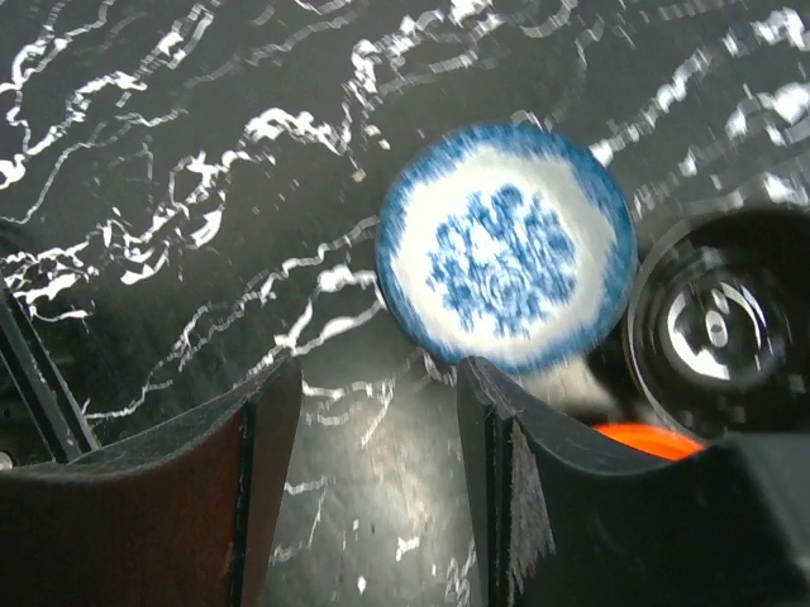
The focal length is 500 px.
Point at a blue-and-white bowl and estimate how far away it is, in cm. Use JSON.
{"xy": [508, 258], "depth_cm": 27.4}
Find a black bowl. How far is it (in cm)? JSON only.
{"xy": [718, 310], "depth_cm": 25.8}
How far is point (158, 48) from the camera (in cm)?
32.0
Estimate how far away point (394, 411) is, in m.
0.29
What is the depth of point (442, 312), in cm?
26.4
